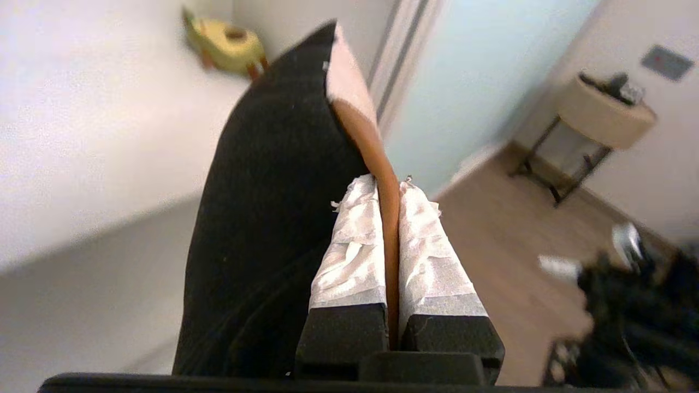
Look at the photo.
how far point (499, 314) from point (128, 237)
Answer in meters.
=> 1.296m.
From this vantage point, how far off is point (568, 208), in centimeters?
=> 198.9cm.
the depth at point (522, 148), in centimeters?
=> 229.3cm.
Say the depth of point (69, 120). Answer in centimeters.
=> 69.5cm.
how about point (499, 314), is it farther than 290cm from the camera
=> No.
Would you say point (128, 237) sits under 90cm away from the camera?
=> Yes.
